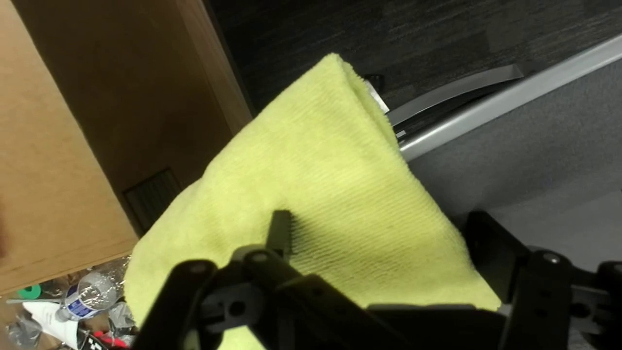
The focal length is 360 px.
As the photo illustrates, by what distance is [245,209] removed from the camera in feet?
0.512

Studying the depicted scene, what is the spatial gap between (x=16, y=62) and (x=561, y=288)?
0.328m

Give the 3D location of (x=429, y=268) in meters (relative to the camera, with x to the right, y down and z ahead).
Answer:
(0.047, 0.037, 0.143)

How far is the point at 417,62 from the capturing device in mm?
1140

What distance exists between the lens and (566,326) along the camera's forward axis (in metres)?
0.081

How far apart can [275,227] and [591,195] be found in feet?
0.442

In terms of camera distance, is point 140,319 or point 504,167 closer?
point 504,167

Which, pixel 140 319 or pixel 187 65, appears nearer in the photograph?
pixel 140 319

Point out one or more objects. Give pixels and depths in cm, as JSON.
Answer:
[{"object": "plain lime-green cloth towel", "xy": [335, 160], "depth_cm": 13.9}]

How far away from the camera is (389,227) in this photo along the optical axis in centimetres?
13.8

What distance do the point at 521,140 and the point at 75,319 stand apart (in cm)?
71.6

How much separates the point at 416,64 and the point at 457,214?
108.4 centimetres

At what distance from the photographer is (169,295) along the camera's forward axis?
97 millimetres

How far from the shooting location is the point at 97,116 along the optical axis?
0.274m

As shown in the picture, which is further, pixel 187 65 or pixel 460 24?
pixel 460 24

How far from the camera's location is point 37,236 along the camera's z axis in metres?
0.287

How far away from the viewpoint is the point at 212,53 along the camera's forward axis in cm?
48.9

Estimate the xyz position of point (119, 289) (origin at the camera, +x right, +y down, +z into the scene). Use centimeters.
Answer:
(-32.0, 18.7, 59.2)
